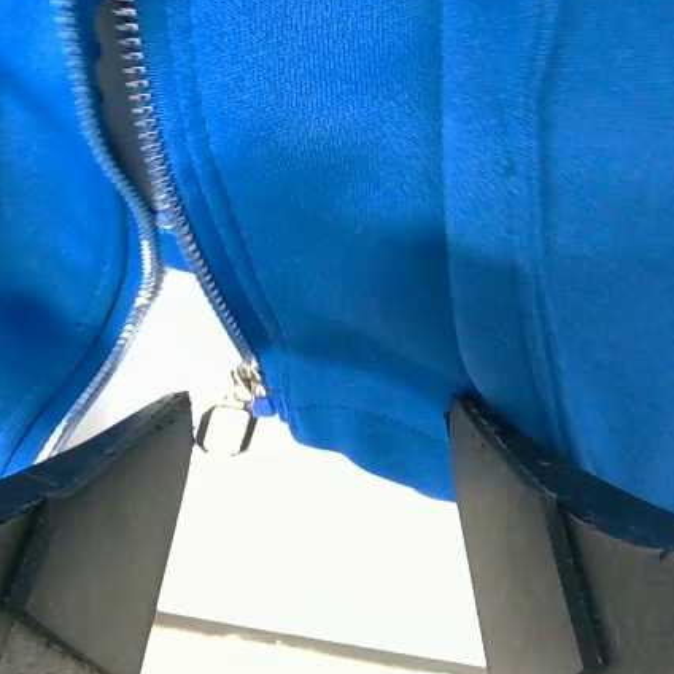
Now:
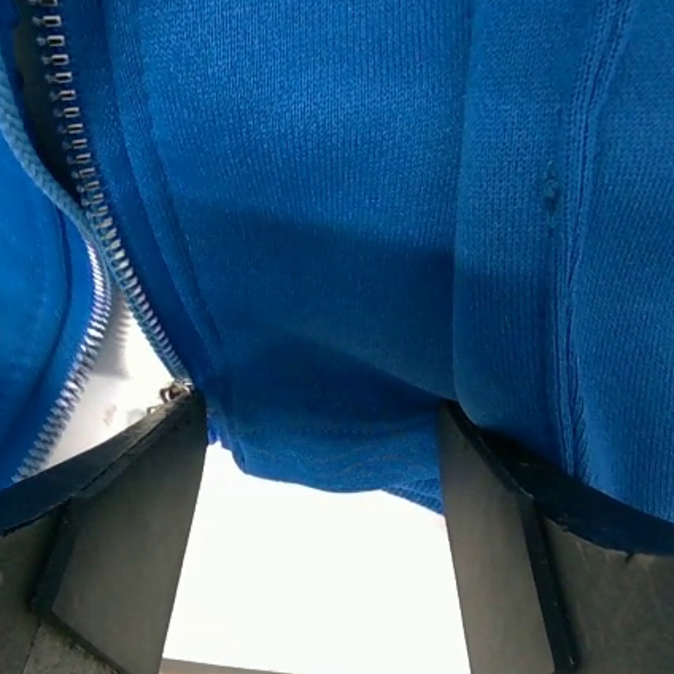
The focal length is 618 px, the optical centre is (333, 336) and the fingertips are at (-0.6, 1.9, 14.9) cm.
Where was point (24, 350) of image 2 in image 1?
[88, 311]
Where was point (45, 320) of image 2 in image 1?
[105, 287]
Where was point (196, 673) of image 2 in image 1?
[215, 631]
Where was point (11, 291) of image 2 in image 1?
[81, 264]
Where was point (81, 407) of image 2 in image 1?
[130, 356]
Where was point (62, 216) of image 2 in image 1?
[124, 203]
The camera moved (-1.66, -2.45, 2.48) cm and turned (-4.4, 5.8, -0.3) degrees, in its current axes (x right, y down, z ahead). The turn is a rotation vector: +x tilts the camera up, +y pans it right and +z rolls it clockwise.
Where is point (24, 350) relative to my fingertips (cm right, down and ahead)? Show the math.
In image 1: (88, 311)
Lens distortion: small
Without the rotation = (88, 311) rotated by (4.4, -5.8, 0.3) degrees = (11, 259)
Parallax in y = 259 - 350 = -91 px
Pixels from centre = 259 - 336 = -77 px
Depth = (focal length * move down - pixels from centre * move ahead) / parallax = (618 * (-2.45) - (-77) * 2.48) / (-91) = (-1514.1 - (-190.96)) / (-91) = -1323.14 / (-91) = 14.5 cm
Right of the camera = (x - centre x) * depth / focal length = (24 - 333) * 14.5 / 618 = -7.2 cm
Down from the camera = (y - centre y) * depth / focal length = (350 - 336) * 14.5 / 618 = 0.3 cm
Offset = (right, down, depth) - fingertips = (-7.2, 0.3, 14.5) - (-0.6, 1.9, 14.9) = (-6.6, -1.6, -0.4) cm
Between the fingers? no
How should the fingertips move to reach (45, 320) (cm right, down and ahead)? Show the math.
In image 1: (105, 287)
Lens distortion: small
Without the rotation = (105, 287) rotated by (4.4, -5.8, 0.3) degrees = (29, 234)
Parallax in y = 234 - 320 = -86 px
Pixels from centre = 234 - 336 = -102 px
Depth = (focal length * move down - pixels from centre * move ahead) / parallax = (618 * (-2.45) - (-102) * 2.48) / (-86) = (-1514.1 - (-252.96)) / (-86) = -1261.14 / (-86) = 14.7 cm
Right of the camera = (x - centre x) * depth / focal length = (45 - 333) * 14.7 / 618 = -6.9 cm
Down from the camera = (y - centre y) * depth / focal length = (320 - 336) * 14.7 / 618 = -0.4 cm
Offset = (right, down, depth) - fingertips = (-6.9, -0.4, 14.7) - (-0.6, 1.9, 14.9) = (-6.3, -2.3, -0.2) cm
Between the fingers? no
